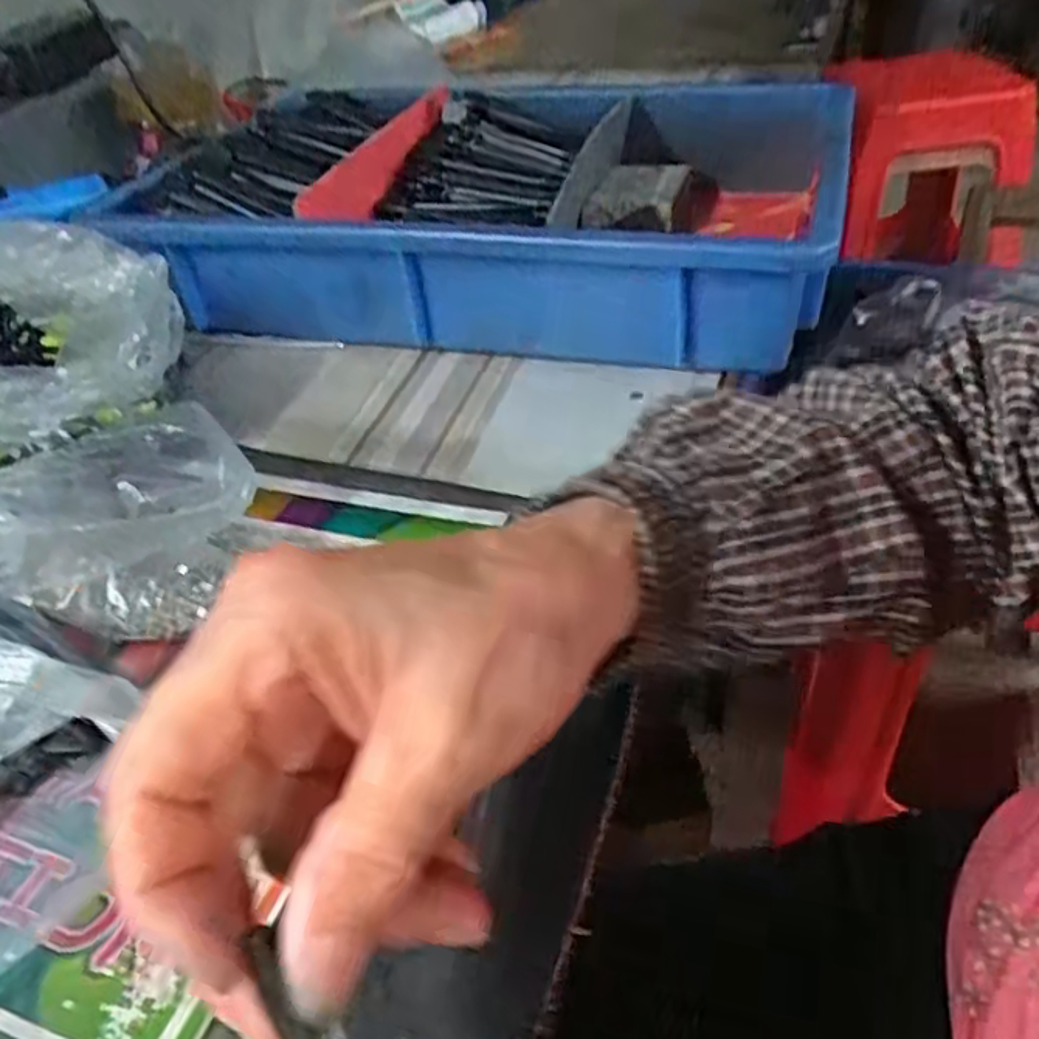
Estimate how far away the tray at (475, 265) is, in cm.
57.6
